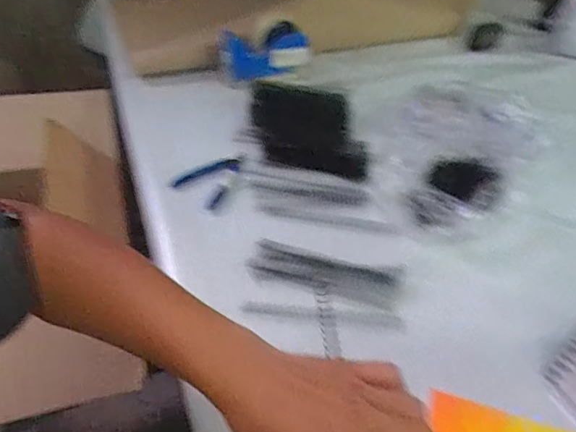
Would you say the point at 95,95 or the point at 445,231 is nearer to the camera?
the point at 445,231

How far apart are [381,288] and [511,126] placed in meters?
0.326

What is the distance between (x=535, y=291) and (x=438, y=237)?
12.1 cm

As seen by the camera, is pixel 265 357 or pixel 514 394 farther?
pixel 514 394

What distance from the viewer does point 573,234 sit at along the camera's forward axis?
0.583 metres

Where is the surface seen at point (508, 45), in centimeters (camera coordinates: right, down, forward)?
(51.1, -39.6, 102.8)

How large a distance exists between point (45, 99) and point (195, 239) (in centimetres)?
49.6

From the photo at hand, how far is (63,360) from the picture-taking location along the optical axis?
545 mm

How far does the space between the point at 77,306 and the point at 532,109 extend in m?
0.651

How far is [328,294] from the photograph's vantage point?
47.7cm

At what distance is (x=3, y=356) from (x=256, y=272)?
0.303 m

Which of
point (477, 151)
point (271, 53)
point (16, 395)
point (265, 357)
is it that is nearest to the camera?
point (265, 357)

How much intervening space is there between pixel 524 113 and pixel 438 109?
120 mm

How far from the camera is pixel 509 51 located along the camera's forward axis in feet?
3.360

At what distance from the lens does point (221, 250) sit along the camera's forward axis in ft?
1.648

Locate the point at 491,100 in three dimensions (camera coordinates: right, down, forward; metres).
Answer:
(0.304, -0.173, 0.663)

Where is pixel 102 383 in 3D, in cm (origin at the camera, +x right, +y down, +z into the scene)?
(-23.4, 21.1, 57.1)

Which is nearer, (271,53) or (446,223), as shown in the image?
(446,223)

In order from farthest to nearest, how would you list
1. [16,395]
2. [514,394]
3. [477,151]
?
1. [477,151]
2. [16,395]
3. [514,394]

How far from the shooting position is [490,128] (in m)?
0.618

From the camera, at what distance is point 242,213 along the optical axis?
553 mm

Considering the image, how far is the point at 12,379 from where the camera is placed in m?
0.522

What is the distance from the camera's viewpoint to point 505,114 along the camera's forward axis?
636 millimetres
